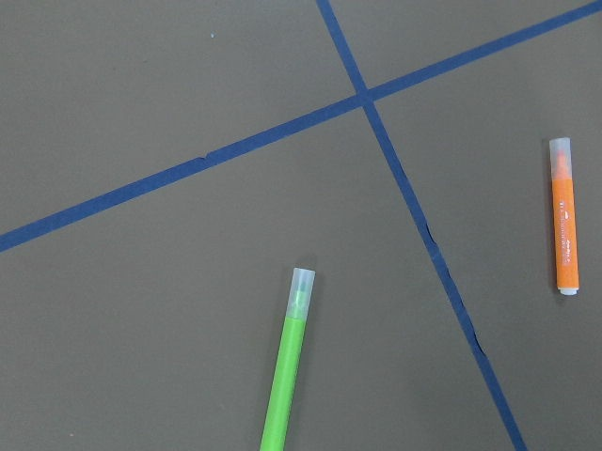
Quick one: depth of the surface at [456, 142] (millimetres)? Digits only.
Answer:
362
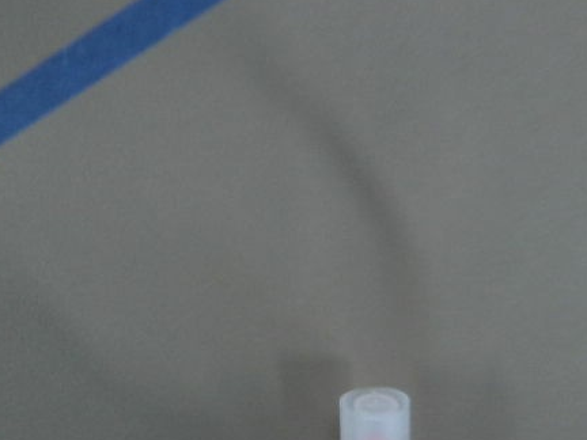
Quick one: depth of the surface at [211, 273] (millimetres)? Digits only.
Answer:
160
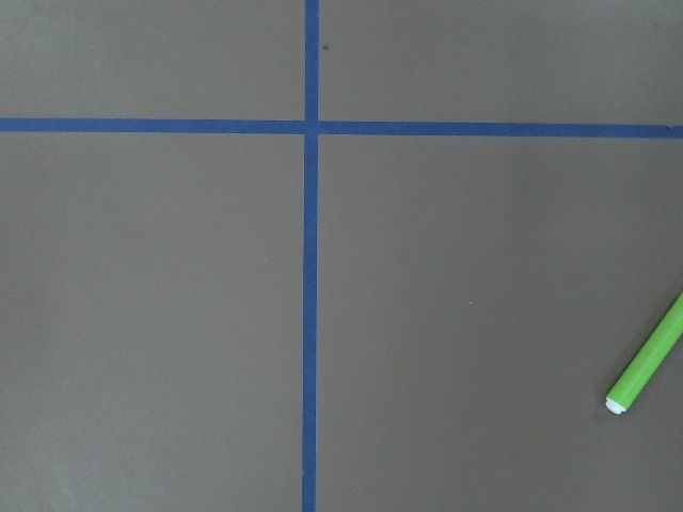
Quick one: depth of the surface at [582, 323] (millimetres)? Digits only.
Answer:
373
